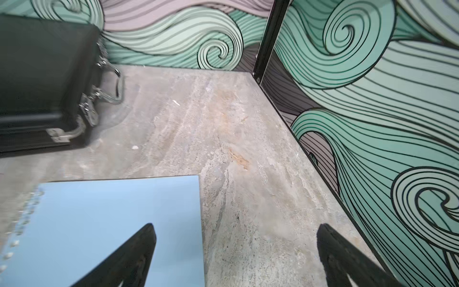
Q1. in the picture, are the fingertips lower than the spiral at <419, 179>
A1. yes

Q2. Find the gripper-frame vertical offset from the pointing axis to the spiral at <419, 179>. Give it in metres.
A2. down by 0.068

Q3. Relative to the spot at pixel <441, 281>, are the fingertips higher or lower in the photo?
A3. higher

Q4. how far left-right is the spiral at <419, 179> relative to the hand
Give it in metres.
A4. right by 0.279

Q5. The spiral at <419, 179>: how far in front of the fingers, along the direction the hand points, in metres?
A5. 0.132

